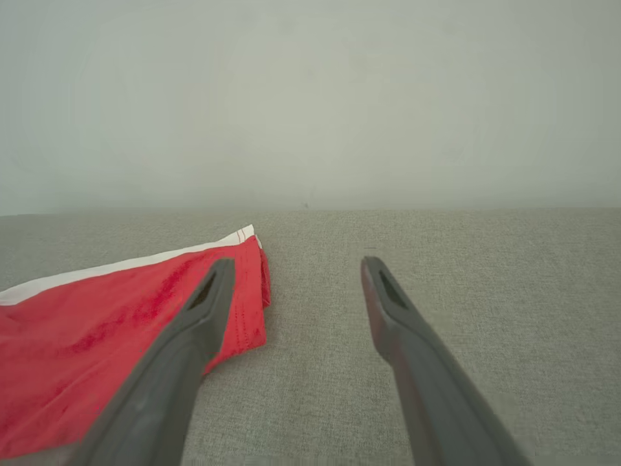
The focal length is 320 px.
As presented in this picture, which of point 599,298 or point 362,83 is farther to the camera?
point 362,83

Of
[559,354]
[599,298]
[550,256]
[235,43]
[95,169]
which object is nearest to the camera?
[559,354]

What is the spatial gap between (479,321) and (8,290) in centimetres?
41.5

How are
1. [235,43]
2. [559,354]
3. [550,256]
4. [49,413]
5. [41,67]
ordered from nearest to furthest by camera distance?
[49,413]
[559,354]
[550,256]
[235,43]
[41,67]

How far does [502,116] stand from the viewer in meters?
0.377

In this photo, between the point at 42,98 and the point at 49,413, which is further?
the point at 42,98

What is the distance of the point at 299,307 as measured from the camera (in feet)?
0.800

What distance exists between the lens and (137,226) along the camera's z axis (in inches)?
14.55

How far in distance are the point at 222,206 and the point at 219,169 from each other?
71mm

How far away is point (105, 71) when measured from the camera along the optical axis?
0.419 meters

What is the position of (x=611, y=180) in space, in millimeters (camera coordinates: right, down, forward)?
(389, -68, 401)

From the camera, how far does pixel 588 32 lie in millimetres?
309

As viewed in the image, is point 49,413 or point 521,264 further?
point 521,264

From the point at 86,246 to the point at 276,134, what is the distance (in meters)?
0.270

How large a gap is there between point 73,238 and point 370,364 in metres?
0.362

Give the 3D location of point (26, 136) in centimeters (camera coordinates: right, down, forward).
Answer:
(-48.6, -16.5, 51.9)

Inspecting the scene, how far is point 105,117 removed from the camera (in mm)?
465

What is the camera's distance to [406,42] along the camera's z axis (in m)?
0.344

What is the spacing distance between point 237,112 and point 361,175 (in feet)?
0.634

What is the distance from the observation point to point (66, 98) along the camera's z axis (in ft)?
1.497

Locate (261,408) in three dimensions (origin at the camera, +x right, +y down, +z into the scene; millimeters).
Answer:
(-30, 105, 190)

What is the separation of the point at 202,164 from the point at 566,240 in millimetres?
461

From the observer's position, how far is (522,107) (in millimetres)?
366
